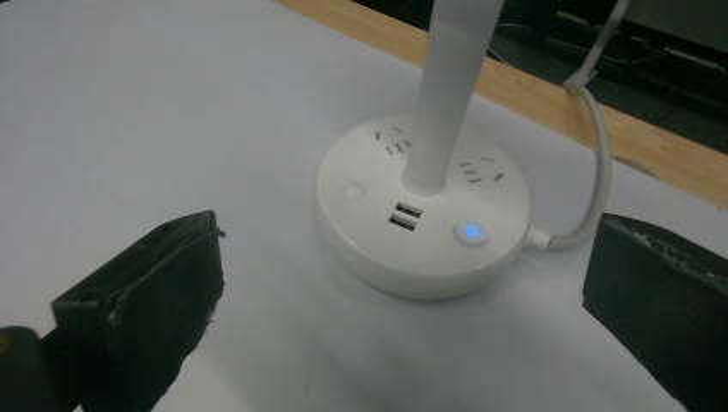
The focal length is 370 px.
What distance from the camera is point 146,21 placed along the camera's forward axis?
347 mm

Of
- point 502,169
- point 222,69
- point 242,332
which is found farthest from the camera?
point 222,69

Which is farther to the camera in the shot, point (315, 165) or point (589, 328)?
point (315, 165)

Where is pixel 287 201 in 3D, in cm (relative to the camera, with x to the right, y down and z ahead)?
(-4.5, -0.3, 22.5)

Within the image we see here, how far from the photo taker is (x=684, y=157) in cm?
30.3

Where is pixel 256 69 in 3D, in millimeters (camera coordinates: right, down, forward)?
(-88, -115, 310)

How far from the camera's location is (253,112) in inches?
10.84

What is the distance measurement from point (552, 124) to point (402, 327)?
24.0 centimetres

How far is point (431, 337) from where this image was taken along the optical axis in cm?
17.9

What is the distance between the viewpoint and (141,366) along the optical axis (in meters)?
0.061

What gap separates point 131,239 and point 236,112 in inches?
4.64

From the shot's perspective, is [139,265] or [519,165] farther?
[519,165]

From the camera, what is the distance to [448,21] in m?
0.131

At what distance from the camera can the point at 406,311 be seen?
18.6 cm

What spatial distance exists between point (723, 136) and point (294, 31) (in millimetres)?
1809

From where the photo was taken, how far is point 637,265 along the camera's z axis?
0.073 metres

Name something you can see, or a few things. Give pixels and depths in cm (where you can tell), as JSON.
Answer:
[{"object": "plain round button", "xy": [351, 191], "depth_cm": 19.4}, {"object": "stem", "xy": [447, 88], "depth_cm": 14.8}, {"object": "white cord", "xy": [605, 167]}, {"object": "wooden strip", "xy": [639, 139], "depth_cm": 31.3}]

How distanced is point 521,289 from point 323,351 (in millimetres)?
108
